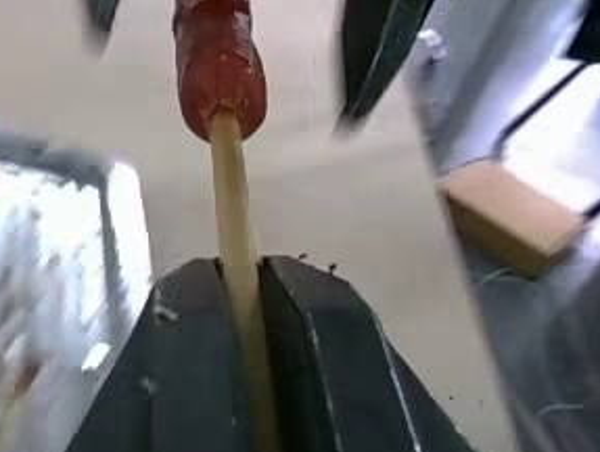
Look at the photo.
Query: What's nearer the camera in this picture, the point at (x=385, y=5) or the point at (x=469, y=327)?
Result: point at (x=385, y=5)
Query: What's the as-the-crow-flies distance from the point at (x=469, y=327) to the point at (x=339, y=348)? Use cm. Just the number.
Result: 20.9
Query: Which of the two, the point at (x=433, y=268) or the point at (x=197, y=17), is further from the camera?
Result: point at (x=433, y=268)
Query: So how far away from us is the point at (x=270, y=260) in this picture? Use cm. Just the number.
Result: 9.1
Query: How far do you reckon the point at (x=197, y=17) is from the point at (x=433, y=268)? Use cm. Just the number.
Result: 17.1
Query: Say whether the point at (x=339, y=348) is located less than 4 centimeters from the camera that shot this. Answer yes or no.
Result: no
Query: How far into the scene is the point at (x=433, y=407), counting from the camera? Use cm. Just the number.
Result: 7.2
